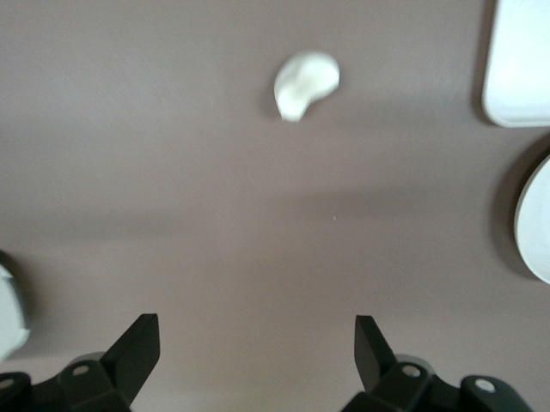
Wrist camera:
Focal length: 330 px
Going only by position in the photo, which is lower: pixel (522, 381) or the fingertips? Pixel (522, 381) is lower in the photo.
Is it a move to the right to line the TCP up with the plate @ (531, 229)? Yep.
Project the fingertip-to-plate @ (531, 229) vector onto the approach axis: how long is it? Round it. 9 inches from the fingertips.
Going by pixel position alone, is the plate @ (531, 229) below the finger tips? Nope.
